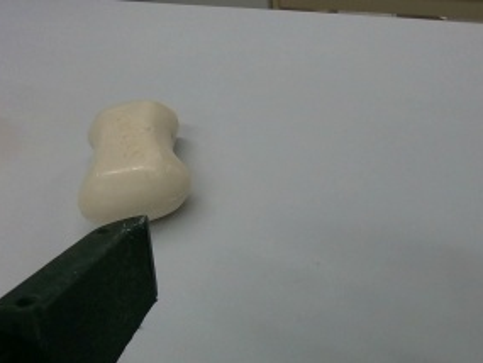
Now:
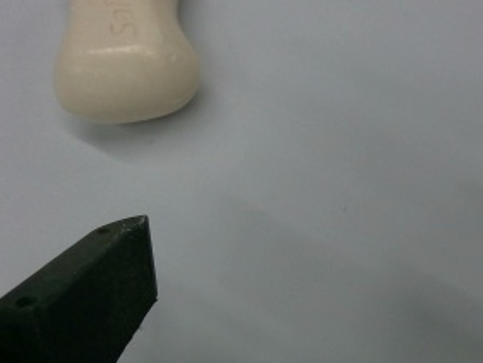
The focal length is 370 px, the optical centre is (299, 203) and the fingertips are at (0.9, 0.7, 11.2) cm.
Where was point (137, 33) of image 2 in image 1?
[143, 157]
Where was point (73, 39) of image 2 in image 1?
[96, 168]
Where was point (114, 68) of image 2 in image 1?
[125, 181]
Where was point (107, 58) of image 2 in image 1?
[120, 175]
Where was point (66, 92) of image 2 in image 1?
[88, 203]
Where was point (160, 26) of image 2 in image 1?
[160, 151]
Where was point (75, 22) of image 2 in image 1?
[98, 158]
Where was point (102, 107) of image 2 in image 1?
[114, 211]
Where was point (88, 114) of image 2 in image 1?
[104, 217]
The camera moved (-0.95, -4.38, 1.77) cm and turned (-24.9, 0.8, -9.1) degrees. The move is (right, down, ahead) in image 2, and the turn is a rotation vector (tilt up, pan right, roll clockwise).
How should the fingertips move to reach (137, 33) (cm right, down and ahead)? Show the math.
In image 1: (143, 157)
Lens distortion: small
Without the rotation = (143, 157) rotated by (24.9, -0.8, 9.1) degrees = (132, -61)
Disparity in y = -61 - 33 = -94 px
Pixels from centre = -61 - 203 = -264 px
Depth = (focal length * move down - pixels from centre * move ahead) / disparity = (370 * (-4.38) - (-264) * 1.77) / (-94) = (-1620.6 - (-467.28)) / (-94) = -1153.32 / (-94) = 12.3 cm
Right of the camera = (x - centre x) * depth / focal length = (137 - 299) * 12.3 / 370 = -5.4 cm
Down from the camera = (y - centre y) * depth / focal length = (33 - 203) * 12.3 / 370 = -5.7 cm
Offset = (right, down, depth) - fingertips = (-5.4, -5.7, 12.3) - (0.9, 0.7, 11.2) = (-6.3, -6.4, 1.1) cm
Between the fingers? no
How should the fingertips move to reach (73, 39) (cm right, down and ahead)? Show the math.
In image 1: (96, 168)
Lens distortion: small
Without the rotation = (96, 168) rotated by (24.9, -0.8, 9.1) degrees = (76, -55)
Disparity in y = -55 - 39 = -94 px
Pixels from centre = -55 - 203 = -258 px
Depth = (focal length * move down - pixels from centre * move ahead) / disparity = (370 * (-4.38) - (-258) * 1.77) / (-94) = (-1620.6 - (-456.66)) / (-94) = -1163.94 / (-94) = 12.4 cm
Right of the camera = (x - centre x) * depth / focal length = (73 - 299) * 12.4 / 370 = -7.6 cm
Down from the camera = (y - centre y) * depth / focal length = (39 - 203) * 12.4 / 370 = -5.5 cm
Offset = (right, down, depth) - fingertips = (-7.6, -5.5, 12.4) - (0.9, 0.7, 11.2) = (-8.5, -6.2, 1.2) cm
Between the fingers? no
